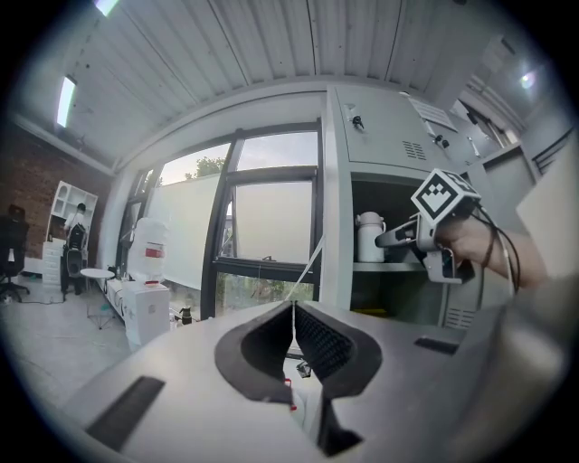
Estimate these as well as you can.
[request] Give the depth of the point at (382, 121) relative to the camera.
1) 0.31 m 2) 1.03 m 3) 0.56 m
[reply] 1
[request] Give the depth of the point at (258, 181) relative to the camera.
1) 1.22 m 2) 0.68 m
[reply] 1
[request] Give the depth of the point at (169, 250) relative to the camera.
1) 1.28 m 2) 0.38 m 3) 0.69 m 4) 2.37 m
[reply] 1
